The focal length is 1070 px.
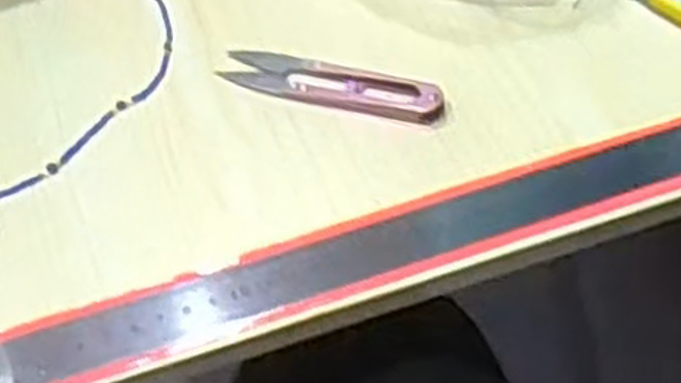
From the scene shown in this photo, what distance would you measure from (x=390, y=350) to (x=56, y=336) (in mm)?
135

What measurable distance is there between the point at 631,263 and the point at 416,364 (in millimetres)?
451

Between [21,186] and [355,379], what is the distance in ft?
0.52

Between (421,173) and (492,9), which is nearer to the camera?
(421,173)

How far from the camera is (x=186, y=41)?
1.647ft

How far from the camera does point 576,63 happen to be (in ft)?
1.55

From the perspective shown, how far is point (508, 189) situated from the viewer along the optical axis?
0.43 meters

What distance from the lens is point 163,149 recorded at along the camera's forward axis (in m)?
0.46

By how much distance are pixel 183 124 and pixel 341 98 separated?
0.07 m

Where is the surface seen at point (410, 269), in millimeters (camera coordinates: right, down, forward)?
(27, 30, 412)

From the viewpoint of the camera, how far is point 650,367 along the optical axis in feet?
2.77

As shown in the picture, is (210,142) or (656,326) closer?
(210,142)

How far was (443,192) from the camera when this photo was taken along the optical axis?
1.420 feet

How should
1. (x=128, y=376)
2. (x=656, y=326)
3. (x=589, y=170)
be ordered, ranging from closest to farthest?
(x=128, y=376), (x=589, y=170), (x=656, y=326)

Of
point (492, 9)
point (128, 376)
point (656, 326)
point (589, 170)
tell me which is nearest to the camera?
point (128, 376)

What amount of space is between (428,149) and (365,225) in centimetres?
4.7

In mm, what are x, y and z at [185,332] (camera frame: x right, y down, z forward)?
(-57, 52, 395)

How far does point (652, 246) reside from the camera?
0.84 metres

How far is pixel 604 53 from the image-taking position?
47.4 centimetres

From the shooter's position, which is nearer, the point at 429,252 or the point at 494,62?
the point at 429,252

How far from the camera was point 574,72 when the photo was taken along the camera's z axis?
0.47 meters

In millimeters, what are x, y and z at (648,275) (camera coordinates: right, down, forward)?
(245, 67, 845)

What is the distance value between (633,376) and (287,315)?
0.52 metres
